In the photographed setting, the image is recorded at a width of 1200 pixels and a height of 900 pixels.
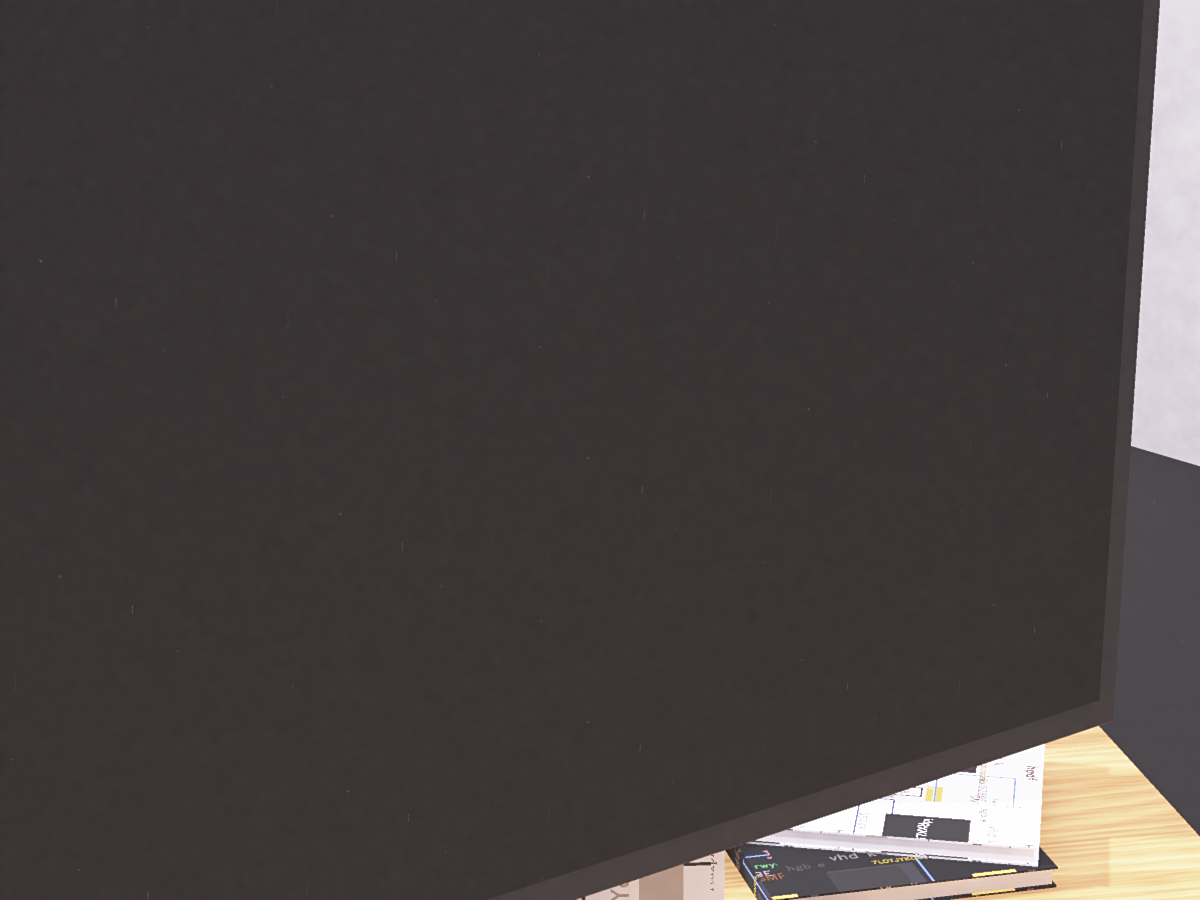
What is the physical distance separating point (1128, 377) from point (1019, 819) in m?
0.305

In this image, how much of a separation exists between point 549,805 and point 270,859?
0.106 metres

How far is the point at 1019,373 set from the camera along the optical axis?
1003 mm

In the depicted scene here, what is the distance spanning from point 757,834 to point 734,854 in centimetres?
28.9

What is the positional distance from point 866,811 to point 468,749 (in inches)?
16.70

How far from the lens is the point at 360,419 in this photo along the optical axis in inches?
32.97

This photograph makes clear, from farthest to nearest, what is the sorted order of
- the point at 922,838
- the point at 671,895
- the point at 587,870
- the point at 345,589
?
1. the point at 922,838
2. the point at 671,895
3. the point at 587,870
4. the point at 345,589

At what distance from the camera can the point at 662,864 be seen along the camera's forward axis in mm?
961

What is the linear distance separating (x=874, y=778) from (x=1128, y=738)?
2650 mm

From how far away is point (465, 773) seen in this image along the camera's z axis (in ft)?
2.944

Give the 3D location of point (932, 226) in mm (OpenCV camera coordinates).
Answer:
(115, -78, 958)

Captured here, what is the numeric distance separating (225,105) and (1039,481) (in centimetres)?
37.8

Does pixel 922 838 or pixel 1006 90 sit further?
pixel 922 838

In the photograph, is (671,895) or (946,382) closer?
(946,382)

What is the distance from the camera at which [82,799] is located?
2.670 ft

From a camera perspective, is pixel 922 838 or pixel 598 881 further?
pixel 922 838

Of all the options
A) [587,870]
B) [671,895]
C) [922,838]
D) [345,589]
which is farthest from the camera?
[922,838]

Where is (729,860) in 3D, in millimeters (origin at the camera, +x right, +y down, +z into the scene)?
(60, 190, 1275)

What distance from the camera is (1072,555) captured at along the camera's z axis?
1045mm

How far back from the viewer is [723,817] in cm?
97.2

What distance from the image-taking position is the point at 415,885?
2.943ft

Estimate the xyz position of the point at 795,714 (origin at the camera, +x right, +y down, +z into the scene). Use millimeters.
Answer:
(69, 94, 980)

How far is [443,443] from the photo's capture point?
85.8 centimetres
